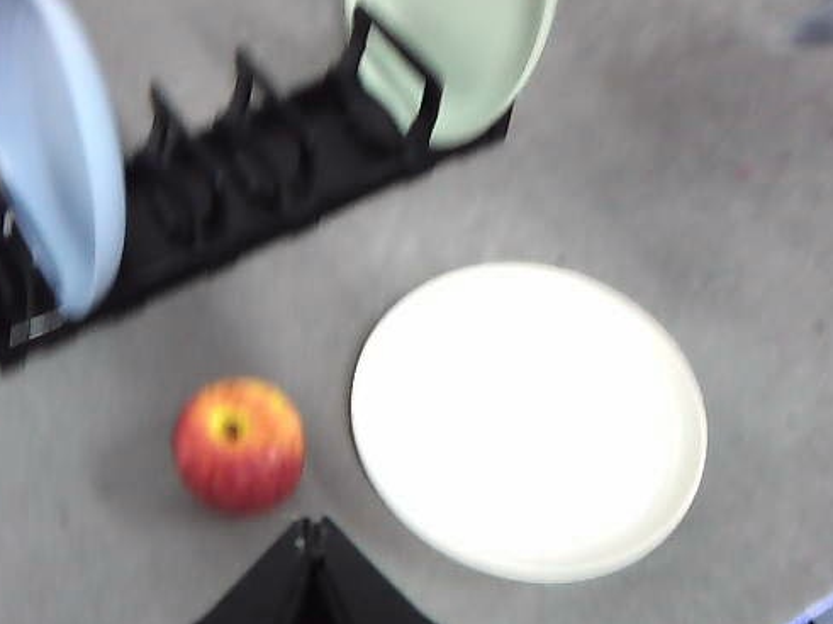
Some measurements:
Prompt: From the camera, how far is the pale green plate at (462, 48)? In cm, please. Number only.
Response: 53.1

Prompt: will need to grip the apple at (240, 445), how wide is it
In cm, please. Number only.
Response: 7.1

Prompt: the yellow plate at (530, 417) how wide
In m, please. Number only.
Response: 0.203

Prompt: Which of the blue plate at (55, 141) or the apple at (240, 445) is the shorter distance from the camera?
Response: apple

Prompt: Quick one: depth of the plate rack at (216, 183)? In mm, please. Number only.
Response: 492

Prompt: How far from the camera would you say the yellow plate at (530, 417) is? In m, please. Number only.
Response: 0.468

